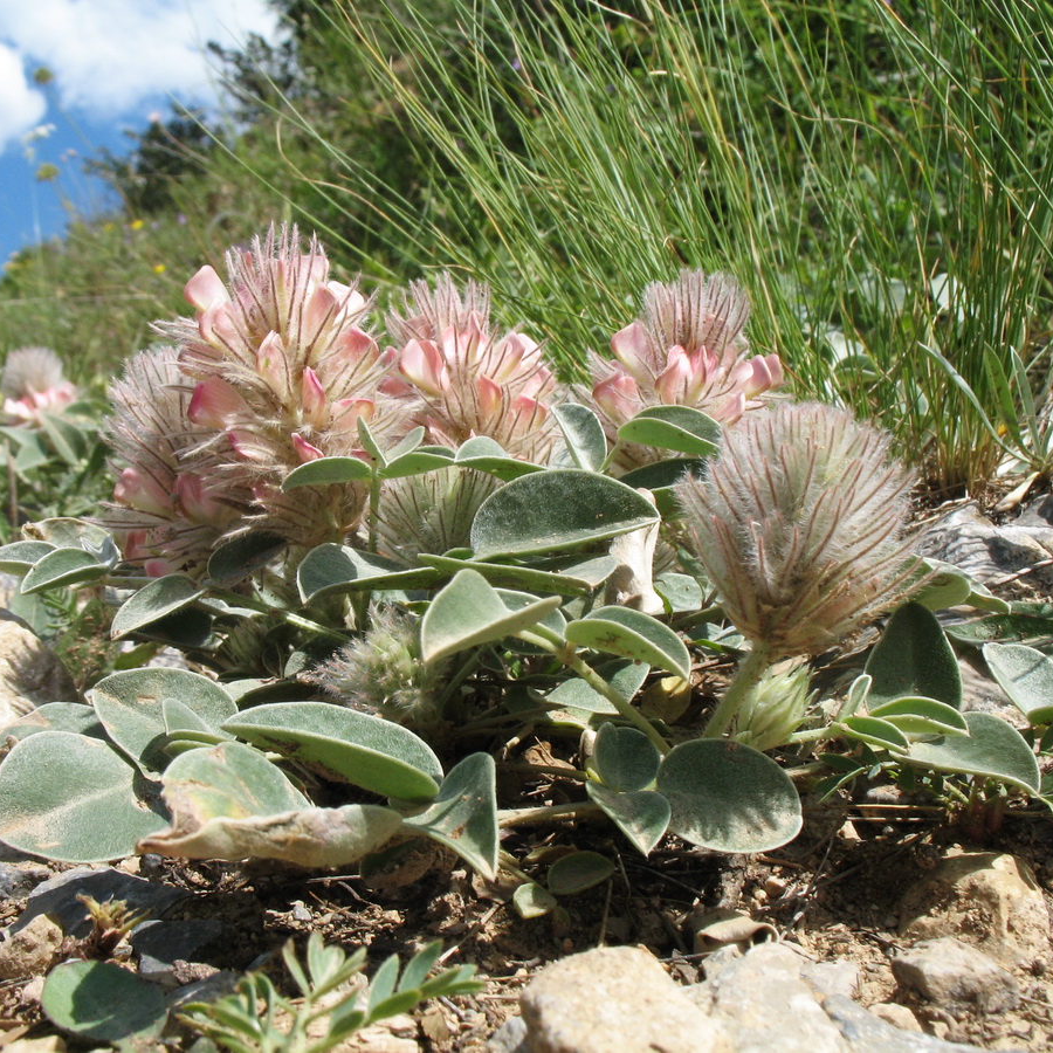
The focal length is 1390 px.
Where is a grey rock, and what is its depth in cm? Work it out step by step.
Location: (100, 892)
Opposite edges: (25, 904), (188, 893)
Size in the image = sqrt((188 - 25)^2 + (904 - 893)^2) = 163 px
Real size: about 2.9 cm
Depth = focal length * real size / size in the image = 1390 * 2.9 / 163 = 24.7 cm
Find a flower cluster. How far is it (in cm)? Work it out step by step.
Location: (284, 379)
Opposite edges: (256, 239), (317, 542)
Size in the image = sqrt((317 - 256)^2 + (542 - 239)^2) = 309 px
Real size: about 5.4 cm
Depth = focal length * real size / size in the image = 1390 * 5.4 / 309 = 24.3 cm
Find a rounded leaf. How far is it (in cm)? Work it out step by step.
Location: (344, 744)
Opposite edges: (240, 714), (440, 775)
Size in the image = sqrt((440 - 240)^2 + (775 - 714)^2) = 209 px
Real size: about 3.2 cm
Depth = focal length * real size / size in the image = 1390 * 3.2 / 209 = 21.3 cm
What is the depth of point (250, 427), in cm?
24.2
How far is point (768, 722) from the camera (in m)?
0.236
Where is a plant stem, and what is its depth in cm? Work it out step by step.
Location: (594, 681)
Opposite edges: (531, 626), (672, 749)
Size in the image = sqrt((672 - 531)^2 + (749 - 626)^2) = 187 px
Real size: about 3.0 cm
Depth = focal length * real size / size in the image = 1390 * 3.0 / 187 = 22.3 cm
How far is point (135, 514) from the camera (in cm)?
26.8
